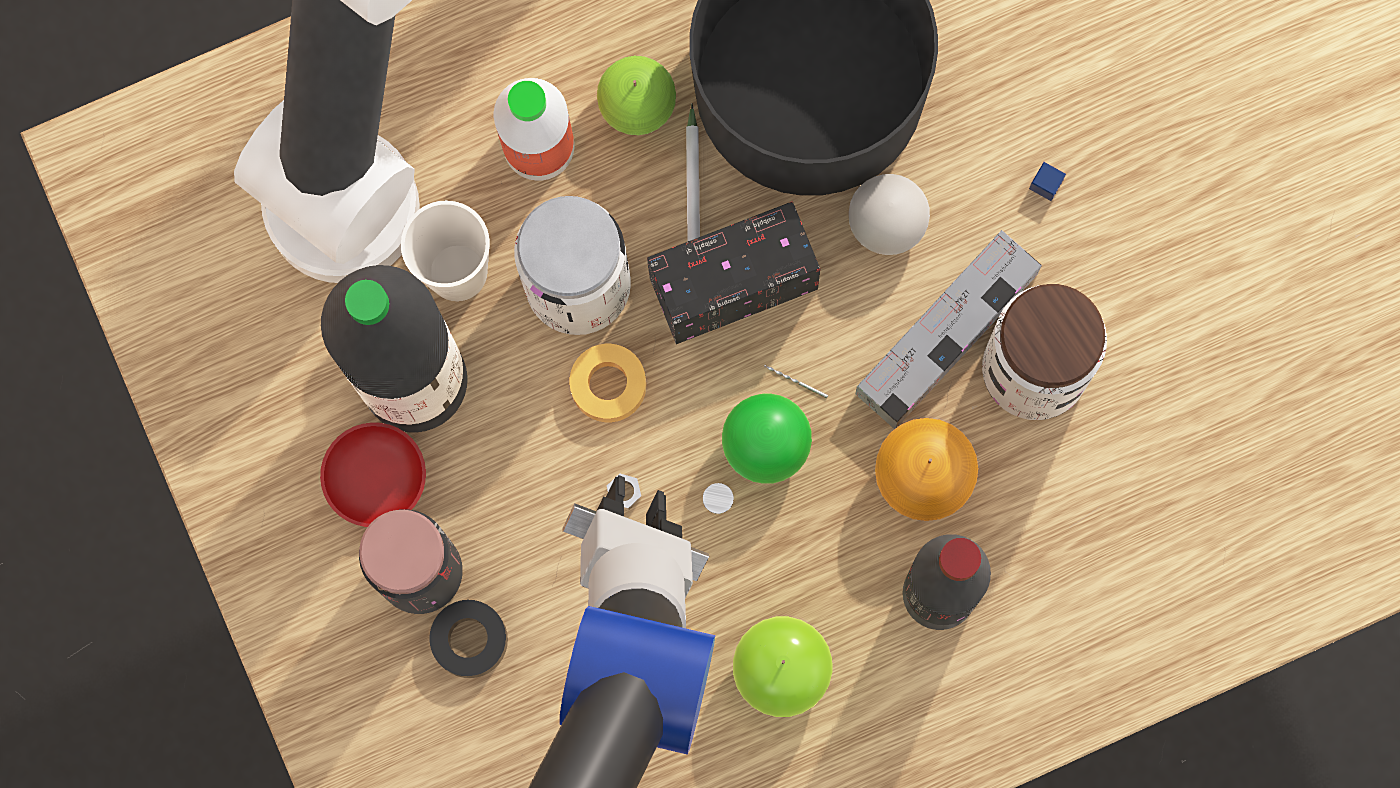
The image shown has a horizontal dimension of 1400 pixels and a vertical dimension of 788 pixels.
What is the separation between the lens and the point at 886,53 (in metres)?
2.404

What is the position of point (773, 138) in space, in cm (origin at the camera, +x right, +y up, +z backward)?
(6.2, 21.4, -239.2)

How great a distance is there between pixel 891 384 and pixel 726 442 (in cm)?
14.4

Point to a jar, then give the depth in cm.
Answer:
(573, 265), 223.4 cm

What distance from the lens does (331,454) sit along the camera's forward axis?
2337mm

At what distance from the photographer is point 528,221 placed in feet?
7.351

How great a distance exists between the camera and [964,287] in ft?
7.656

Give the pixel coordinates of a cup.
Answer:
(447, 249)

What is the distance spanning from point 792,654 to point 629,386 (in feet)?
0.871

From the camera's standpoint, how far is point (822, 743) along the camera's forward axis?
2.304 meters

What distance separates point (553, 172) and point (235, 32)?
1.041 meters

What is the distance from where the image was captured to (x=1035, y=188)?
2372 mm

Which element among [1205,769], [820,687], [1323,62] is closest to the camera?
[820,687]

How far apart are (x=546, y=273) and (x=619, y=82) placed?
0.670 ft

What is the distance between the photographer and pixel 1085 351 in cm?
221.4

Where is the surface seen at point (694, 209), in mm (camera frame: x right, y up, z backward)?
(-5, 153, -2375)

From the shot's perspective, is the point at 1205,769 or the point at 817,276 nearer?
the point at 817,276

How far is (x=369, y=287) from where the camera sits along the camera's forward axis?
6.755 feet

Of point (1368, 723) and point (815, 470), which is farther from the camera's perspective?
point (1368, 723)
